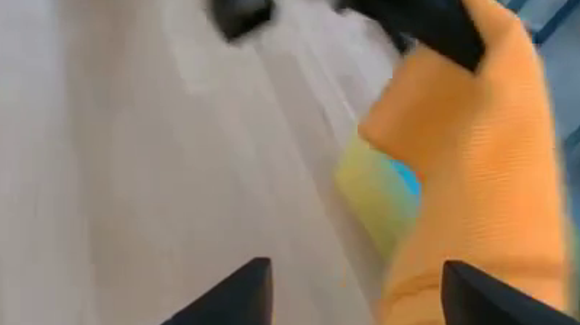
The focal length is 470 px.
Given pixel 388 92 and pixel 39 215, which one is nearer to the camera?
pixel 388 92

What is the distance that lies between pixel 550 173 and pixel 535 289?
0.150ft

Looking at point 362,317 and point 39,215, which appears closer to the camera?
point 39,215

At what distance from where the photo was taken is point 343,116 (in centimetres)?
50.5

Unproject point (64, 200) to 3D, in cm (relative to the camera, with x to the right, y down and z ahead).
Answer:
(-14.3, 2.5, 31.0)

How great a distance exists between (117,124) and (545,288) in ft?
1.031

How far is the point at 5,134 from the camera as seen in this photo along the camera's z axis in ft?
1.068

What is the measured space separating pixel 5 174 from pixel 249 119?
0.199m

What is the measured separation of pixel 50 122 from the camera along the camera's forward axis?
0.346 meters

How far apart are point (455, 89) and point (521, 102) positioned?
47 millimetres

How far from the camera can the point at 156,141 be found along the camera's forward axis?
374 millimetres

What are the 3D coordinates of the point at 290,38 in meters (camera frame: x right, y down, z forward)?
(0.001, -0.143, 0.561)

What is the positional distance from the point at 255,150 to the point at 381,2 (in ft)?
0.683

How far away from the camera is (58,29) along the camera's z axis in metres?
0.411

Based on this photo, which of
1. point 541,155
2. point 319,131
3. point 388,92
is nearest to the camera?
point 541,155

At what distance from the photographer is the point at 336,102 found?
516 millimetres

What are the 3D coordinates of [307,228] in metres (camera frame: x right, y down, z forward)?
(0.015, 0.054, 0.380)

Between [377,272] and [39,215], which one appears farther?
[377,272]

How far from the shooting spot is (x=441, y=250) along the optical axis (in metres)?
0.187

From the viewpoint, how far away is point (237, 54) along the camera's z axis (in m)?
0.496

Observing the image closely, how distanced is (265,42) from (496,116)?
1.244ft

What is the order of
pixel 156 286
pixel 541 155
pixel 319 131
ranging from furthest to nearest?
pixel 319 131 → pixel 156 286 → pixel 541 155

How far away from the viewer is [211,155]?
1.279 feet
